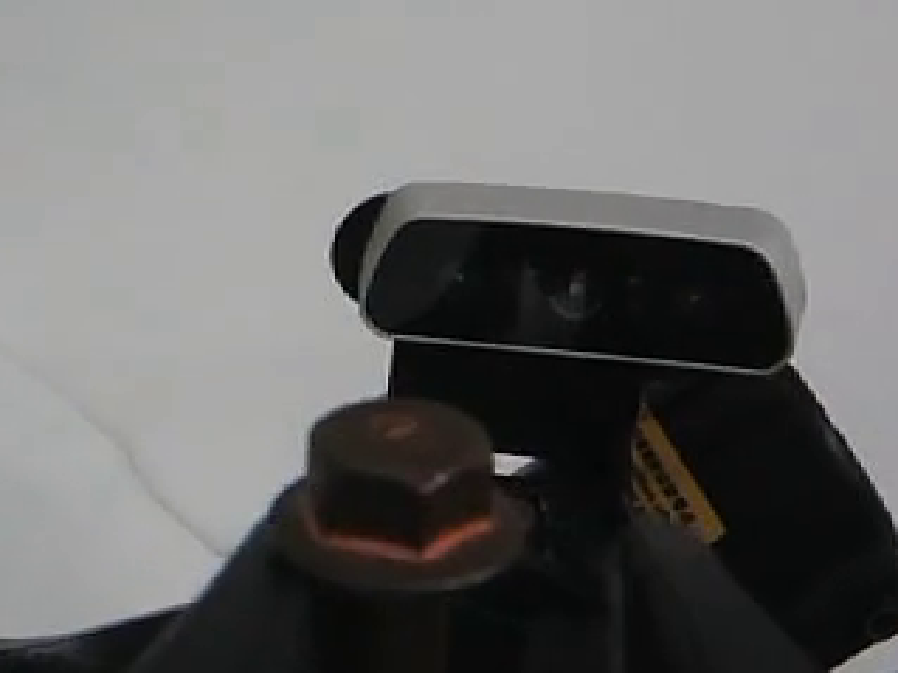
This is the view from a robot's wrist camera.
Query: How wide does the hand have to open to take the rusty bolt, in inches?
Result: Around 0.5 inches.
Query: What distance is the rusty bolt from the camera at, in inches?
Result: Around 3.8 inches.
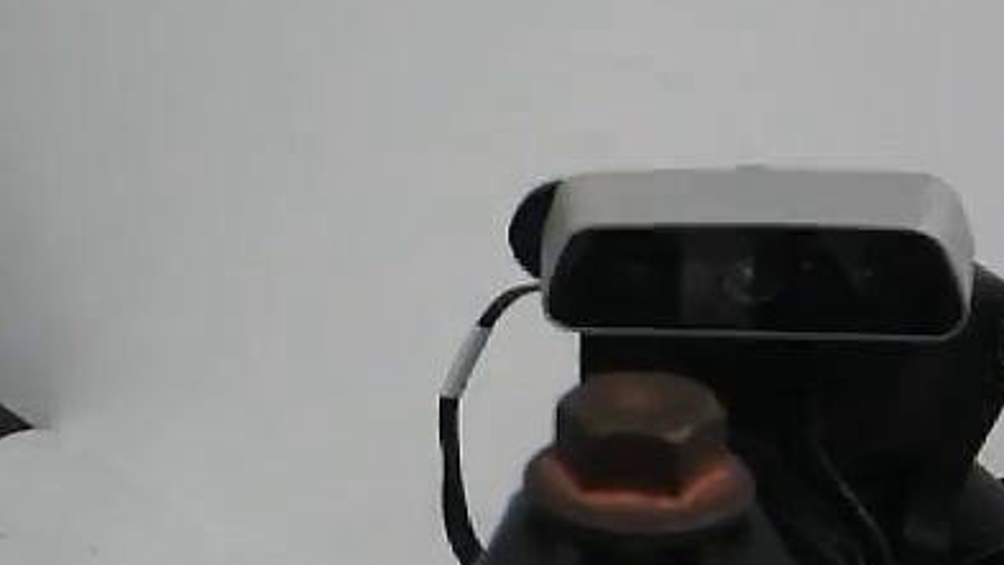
Query: How wide does the hand have to open to take the dimly bolt at 632,430, in inches?
Result: Around 0.6 inches.
Query: What distance is the dimly bolt at 632,430 from the camera at, in inches?
Result: Around 4.0 inches.
